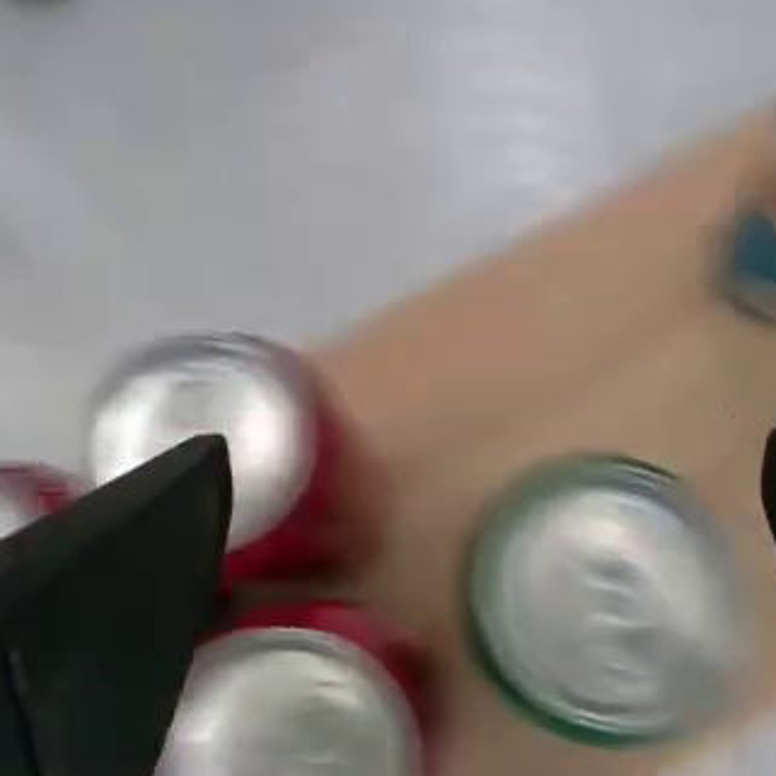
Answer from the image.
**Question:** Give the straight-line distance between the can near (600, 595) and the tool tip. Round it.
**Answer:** Something like 8 cm.

